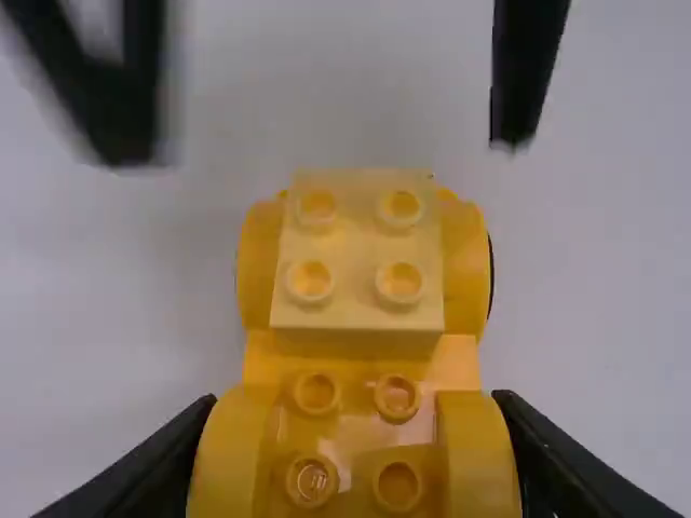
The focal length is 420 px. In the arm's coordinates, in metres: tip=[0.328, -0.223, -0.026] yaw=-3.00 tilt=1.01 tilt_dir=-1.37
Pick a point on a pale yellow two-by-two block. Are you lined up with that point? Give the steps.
Pale yellow two-by-two block: at (356, 248)
Where the gripper would land if lowered vertically: (356, 416)
Error right in the image ≈ 0.003 m
Error up in the image ≈ 0.025 m
Image right, in the arm's axes = (cos(yaw), sin(yaw)) = (cos(-3.00), sin(-3.00)) = (-0.990, -0.141)
Image up, in the arm's axes = (-sin(yaw), cos(yaw)) = (0.141, -0.990)
Move = error right × image right + error up × image up = 0.003 × (-0.990, -0.141) + 0.025 × (0.141, -0.990) = (0.001, -0.025) m
Target = tip + move = (0.328, -0.223) + (0.001, -0.025) = (0.329, -0.248) m
Length of the move = √(0.001² + (-0.025)²) = 0.025 m
Lined up (within 0.02 m)? 0.025 ≥ 0.02, so no
